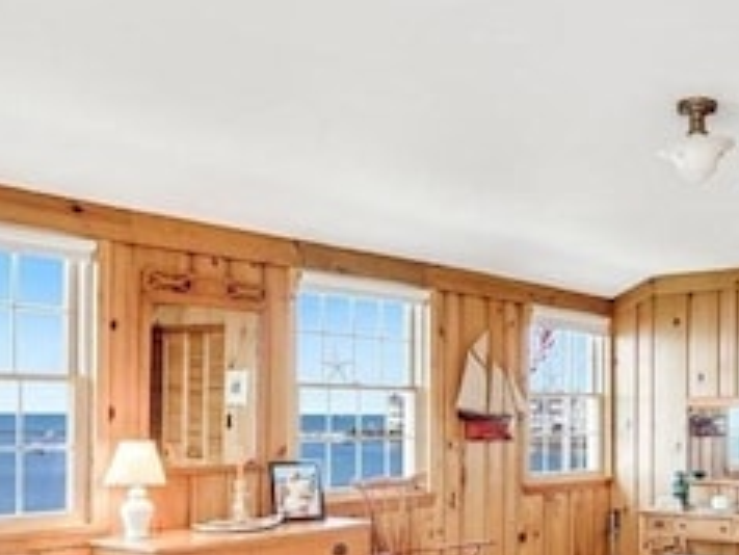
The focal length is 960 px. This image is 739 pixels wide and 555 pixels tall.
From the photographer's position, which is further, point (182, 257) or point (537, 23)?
point (182, 257)

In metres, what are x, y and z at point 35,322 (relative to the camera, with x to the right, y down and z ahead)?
(-1.33, 0.22, 4.40)

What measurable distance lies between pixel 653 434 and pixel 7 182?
4407 millimetres

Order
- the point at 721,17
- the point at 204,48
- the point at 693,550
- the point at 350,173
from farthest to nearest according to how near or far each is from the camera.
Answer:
the point at 693,550, the point at 350,173, the point at 204,48, the point at 721,17

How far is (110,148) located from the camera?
4.13 meters

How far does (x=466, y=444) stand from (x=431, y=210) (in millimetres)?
1651

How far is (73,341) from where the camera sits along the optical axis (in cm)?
447

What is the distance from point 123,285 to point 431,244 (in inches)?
68.8

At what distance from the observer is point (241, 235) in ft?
16.3

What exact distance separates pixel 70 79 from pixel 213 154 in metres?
0.86

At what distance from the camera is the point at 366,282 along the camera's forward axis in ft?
18.1

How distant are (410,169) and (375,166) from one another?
146 mm

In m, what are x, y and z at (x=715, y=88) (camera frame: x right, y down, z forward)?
(1.11, -0.61, 3.05)

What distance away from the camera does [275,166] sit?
4344 millimetres

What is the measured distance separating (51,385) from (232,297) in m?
0.92

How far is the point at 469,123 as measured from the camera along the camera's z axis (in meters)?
3.60

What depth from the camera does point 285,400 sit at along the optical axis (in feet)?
16.6

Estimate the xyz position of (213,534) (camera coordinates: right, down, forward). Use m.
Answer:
(-0.66, 1.13, 4.33)

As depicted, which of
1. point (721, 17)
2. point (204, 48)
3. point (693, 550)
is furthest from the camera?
point (693, 550)

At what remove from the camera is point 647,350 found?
269 inches

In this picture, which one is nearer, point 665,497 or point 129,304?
point 129,304

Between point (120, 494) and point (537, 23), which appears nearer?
point (537, 23)

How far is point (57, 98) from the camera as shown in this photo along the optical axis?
359cm
